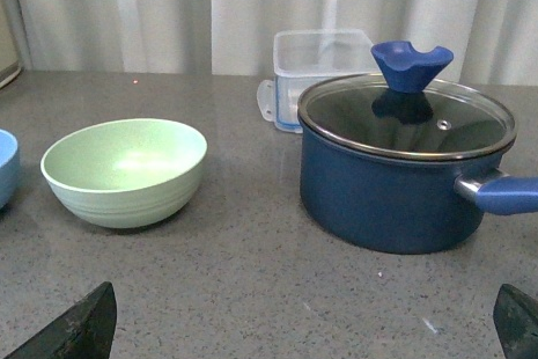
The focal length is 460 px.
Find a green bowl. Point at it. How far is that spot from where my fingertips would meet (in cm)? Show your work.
Where the fingertips would meet: pixel (294, 295), depth ≈ 10.0 cm
Green bowl: pixel (125, 174), depth ≈ 42.7 cm
Forward = object depth - fingertip depth = 42.7 - 10.0 = 32.7 cm
Right of the fingertips ≈ -13.1 cm
Down from the fingertips ≈ -3.9 cm
Straight-line distance = sqrt(forward^2 + right^2 + down^2) = sqrt(32.7^2 + (-13.1)^2 + (-3.9)^2) = 35.4 cm
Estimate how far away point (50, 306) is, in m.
0.307
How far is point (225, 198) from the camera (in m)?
0.421
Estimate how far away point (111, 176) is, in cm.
42.0
